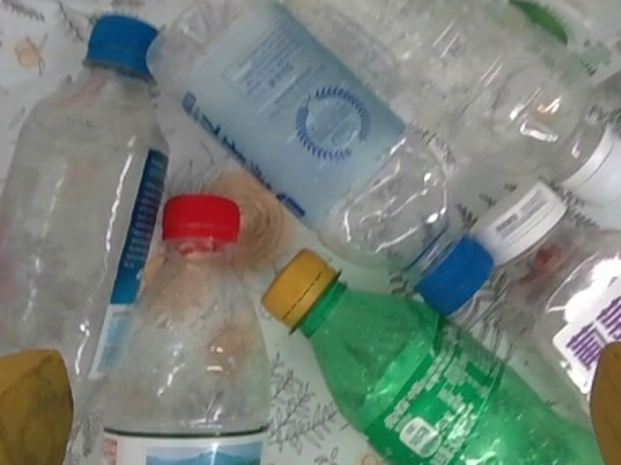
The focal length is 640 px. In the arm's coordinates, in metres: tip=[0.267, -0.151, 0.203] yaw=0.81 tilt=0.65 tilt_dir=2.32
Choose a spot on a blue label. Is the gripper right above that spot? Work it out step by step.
Blue label: at (269, 91)
Going straight down, the gripper lands at: (315, 314)
Offset right in the picture ≈ -0.017 m
Offset up in the picture ≈ 0.085 m
Picture right, in the arm's axes = (cos(yaw), sin(yaw)) = (cos(0.81), sin(0.81)) = (0.689, 0.724)
Picture up, in the arm's axes = (-sin(yaw), cos(yaw)) = (-0.724, 0.689)
Move = offset right × picture right + offset up × picture up = -0.017 × (0.689, 0.724) + 0.085 × (-0.724, 0.689) = (-0.073, 0.046) m
Goal = tip + move = (0.267, -0.151) + (-0.073, 0.046) = (0.194, -0.105) m
Distance to move = √((-0.073)² + 0.046²) = 0.086 m
Lined up (within 0.02 m)? 0.086 ≥ 0.02, so no
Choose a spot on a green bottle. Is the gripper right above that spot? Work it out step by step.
Green bottle: at (460, 428)
Going straight down, the gripper lands at: (315, 314)
Offset right in the picture ≈ 0.050 m
Offset up in the picture ≈ -0.039 m
Picture right, in the arm's axes = (cos(yaw), sin(yaw)) = (cos(0.81), sin(0.81)) = (0.689, 0.724)
Picture up, in the arm's axes = (-sin(yaw), cos(yaw)) = (-0.724, 0.689)
Move = offset right × picture right + offset up × picture up = 0.050 × (0.689, 0.724) + (-0.039) × (-0.724, 0.689) = (0.063, 0.009) m
Goal = tip + move = (0.267, -0.151) + (0.063, 0.009) = (0.330, -0.142) m
Distance to move = √(0.063² + 0.009²) = 0.064 m
Lined up (within 0.02 m)? 0.064 ≥ 0.02, so no
